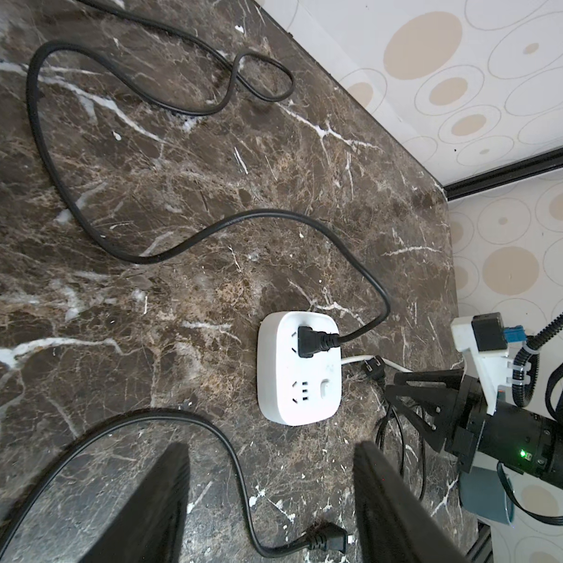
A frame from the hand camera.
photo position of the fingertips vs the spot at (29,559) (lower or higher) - higher
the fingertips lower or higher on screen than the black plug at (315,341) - lower
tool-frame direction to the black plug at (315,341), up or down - down
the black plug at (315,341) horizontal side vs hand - right
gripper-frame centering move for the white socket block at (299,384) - right by 1.1 in, down by 4.8 in
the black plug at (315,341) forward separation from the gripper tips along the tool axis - 7.0 in
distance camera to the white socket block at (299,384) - 11.4 in
